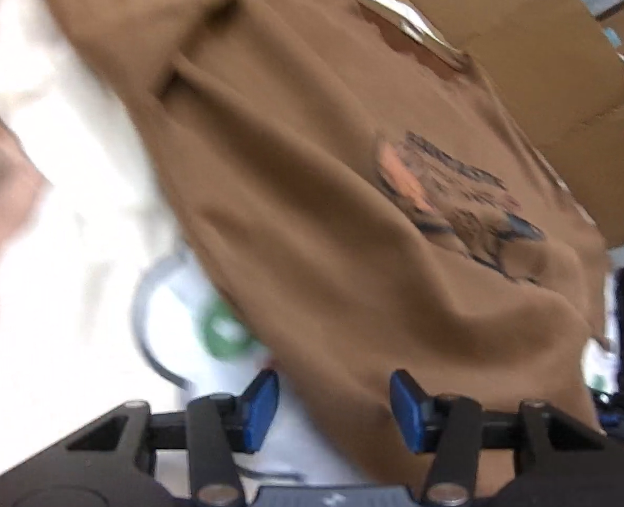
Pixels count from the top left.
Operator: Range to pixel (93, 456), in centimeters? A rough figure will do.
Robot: 6 centimeters
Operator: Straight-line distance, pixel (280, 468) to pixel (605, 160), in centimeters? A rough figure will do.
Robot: 61 centimeters
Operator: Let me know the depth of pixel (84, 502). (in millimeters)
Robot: 48 millimeters
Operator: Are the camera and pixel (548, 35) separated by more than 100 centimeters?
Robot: nope
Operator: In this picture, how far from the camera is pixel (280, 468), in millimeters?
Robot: 141 millimeters
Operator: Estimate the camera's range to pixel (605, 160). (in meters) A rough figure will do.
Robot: 0.47 meters
